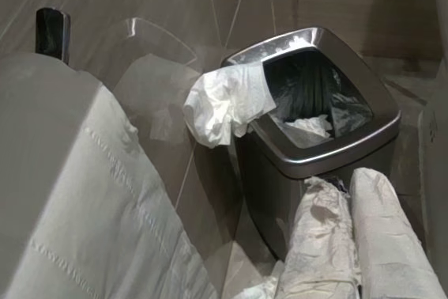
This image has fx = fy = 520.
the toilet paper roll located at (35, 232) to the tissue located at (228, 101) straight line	47.3 centimetres.
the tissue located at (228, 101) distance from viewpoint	62.8 centimetres.
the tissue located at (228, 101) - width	10.4 centimetres.
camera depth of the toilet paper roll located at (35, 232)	17.8 centimetres.
